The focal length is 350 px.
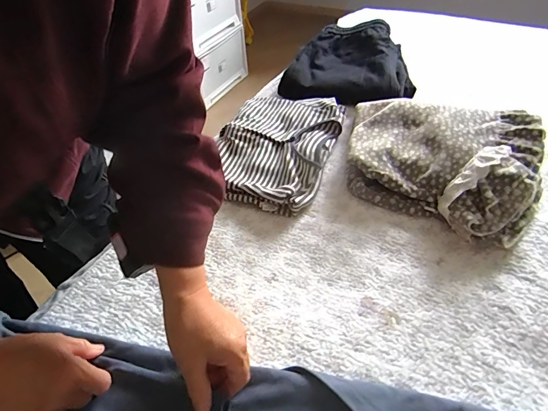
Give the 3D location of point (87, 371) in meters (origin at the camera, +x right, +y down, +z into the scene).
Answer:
(-0.187, 0.166, 0.350)

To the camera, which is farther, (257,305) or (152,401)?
(257,305)

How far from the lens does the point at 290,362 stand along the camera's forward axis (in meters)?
0.398

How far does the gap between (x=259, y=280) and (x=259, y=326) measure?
6.4 centimetres

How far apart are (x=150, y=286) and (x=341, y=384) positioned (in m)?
0.275

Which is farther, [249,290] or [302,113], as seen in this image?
[302,113]

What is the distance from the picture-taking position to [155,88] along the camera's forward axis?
0.965 ft

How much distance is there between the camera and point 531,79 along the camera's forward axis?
1.158 meters

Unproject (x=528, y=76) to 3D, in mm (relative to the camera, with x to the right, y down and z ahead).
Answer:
(860, -436, 1180)

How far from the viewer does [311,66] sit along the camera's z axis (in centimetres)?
80.9

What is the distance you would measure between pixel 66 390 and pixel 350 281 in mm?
338

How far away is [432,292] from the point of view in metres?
0.449

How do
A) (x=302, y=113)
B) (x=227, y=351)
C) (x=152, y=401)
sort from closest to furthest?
(x=227, y=351)
(x=152, y=401)
(x=302, y=113)

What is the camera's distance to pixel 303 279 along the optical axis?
1.548ft

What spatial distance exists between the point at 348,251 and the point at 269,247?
112 mm

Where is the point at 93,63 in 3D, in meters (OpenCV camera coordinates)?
(-0.116, -0.092, 0.225)

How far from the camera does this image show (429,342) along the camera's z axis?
0.407m

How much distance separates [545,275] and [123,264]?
52.3cm

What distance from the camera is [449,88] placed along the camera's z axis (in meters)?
1.557

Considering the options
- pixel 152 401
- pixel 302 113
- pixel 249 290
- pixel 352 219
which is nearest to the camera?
pixel 152 401

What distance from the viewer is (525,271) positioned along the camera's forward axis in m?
0.463

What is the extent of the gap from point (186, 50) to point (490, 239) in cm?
45.2

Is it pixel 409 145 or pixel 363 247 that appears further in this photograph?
pixel 409 145
